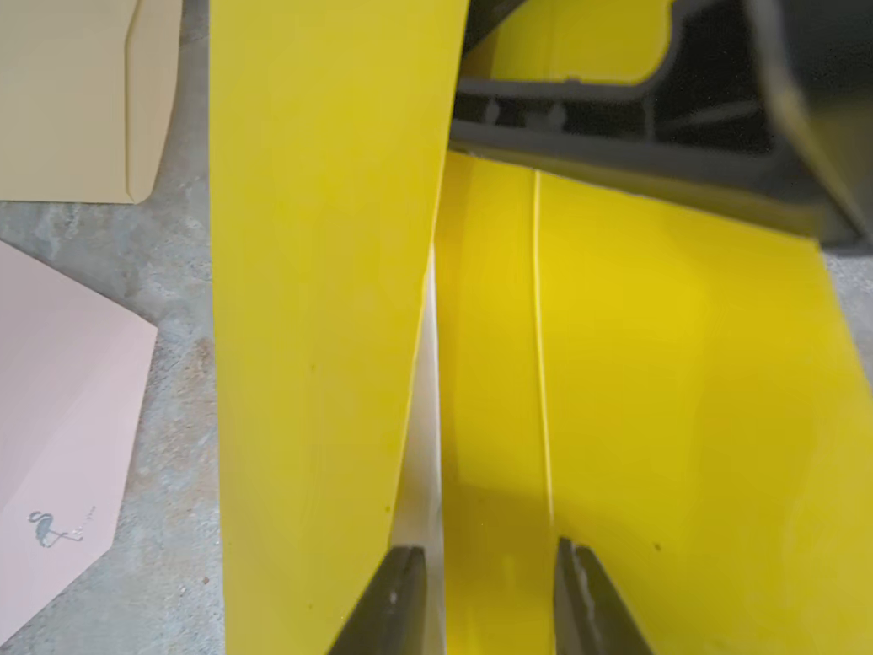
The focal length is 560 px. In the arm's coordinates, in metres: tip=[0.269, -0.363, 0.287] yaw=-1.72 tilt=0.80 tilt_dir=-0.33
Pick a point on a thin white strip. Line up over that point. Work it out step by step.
Thin white strip: pixel (431, 400)
Where the gripper would land: (482, 558)
Error right in the image ≈ -0.010 m
Error up in the image ≈ 0.026 m
Image right, in the arm's axes = (cos(yaw), sin(yaw)) = (cos(-1.72), sin(-1.72)) = (-0.149, -0.989)
Image up, in the arm's axes = (-sin(yaw), cos(yaw)) = (0.989, -0.149)
Move = error right × image right + error up × image up = -0.010 × (-0.149, -0.989) + 0.026 × (0.989, -0.149) = (0.027, 0.006) m
New position = tip + move = (0.269, -0.363) + (0.027, 0.006) = (0.296, -0.357) m
Length of the move = √(0.027² + 0.006²) = 0.028 m
Lined up already (within 0.02 m)? 0.028 ≥ 0.02, so no
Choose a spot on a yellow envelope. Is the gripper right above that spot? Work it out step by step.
Yellow envelope: pixel (714, 417)
Where the gripper would land: (482, 558)
Error right in the image ≈ 0.033 m
Error up in the image ≈ 0.022 m
Image right, in the arm's axes = (cos(yaw), sin(yaw)) = (cos(-1.72), sin(-1.72)) = (-0.149, -0.989)
Image up, in the arm's axes = (-sin(yaw), cos(yaw)) = (0.989, -0.149)
Move = error right × image right + error up × image up = 0.033 × (-0.149, -0.989) + 0.022 × (0.989, -0.149) = (0.017, -0.036) m
New position = tip + move = (0.269, -0.363) + (0.017, -0.036) = (0.286, -0.399) m
Length of the move = √(0.017² + (-0.036)²) = 0.040 m
Lined up (within 0.02 m)? 0.040 ≥ 0.02, so no
